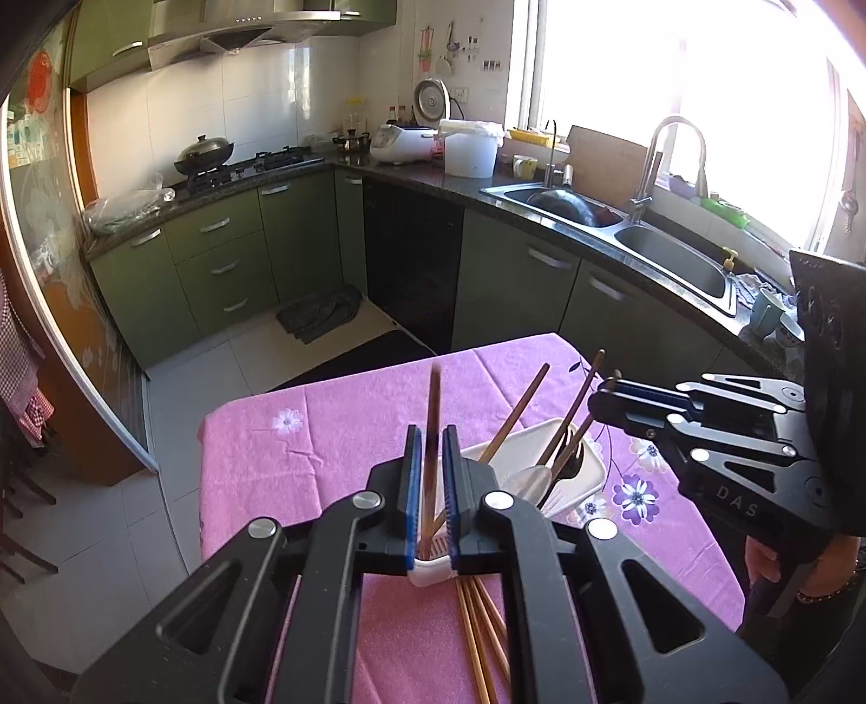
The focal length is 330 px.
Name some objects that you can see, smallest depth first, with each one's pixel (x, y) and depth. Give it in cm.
1. white plastic basket: [521, 449]; 22.6 cm
2. stainless steel sink: [673, 259]; 82.9 cm
3. silver faucet: [642, 199]; 83.3 cm
4. wooden cutting board: [608, 169]; 96.3 cm
5. clear plastic bag: [447, 127]; 100.2 cm
6. white plastic bucket: [470, 156]; 105.1 cm
7. black wok: [194, 164]; 106.5 cm
8. white rice cooker: [391, 143]; 117.1 cm
9. black gas stove: [289, 157]; 142.9 cm

